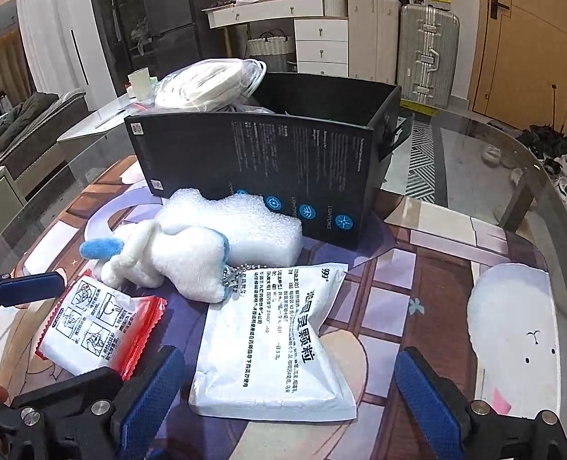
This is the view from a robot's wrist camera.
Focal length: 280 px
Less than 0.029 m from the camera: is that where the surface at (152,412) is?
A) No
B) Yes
A) No
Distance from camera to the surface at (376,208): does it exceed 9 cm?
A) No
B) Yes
B) Yes
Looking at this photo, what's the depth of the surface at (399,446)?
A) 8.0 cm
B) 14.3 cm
A) 8.0 cm
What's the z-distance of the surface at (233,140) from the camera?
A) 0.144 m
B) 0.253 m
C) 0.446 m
A) 0.144 m
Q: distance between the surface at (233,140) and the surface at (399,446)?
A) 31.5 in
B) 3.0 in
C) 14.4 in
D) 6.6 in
D) 6.6 in
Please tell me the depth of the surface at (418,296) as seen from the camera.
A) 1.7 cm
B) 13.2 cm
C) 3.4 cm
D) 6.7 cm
B) 13.2 cm
